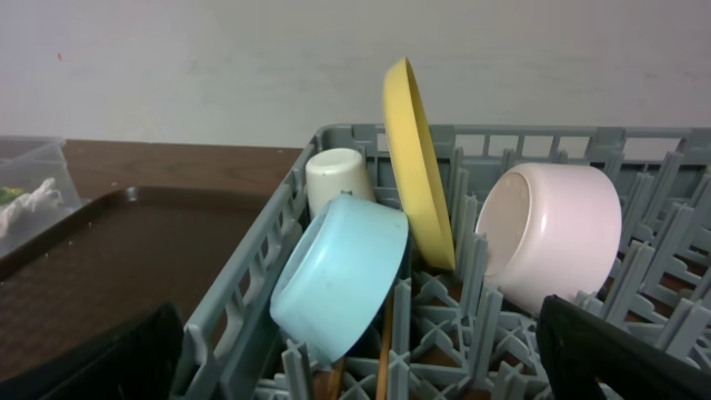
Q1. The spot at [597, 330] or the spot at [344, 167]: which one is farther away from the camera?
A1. the spot at [344, 167]

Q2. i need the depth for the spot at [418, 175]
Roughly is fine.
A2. around 233 mm

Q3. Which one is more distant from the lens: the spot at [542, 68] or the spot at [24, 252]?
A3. the spot at [542, 68]

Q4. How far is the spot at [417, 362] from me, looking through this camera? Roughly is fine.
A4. around 260 mm

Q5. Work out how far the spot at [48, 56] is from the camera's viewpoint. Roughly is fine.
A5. around 675 mm

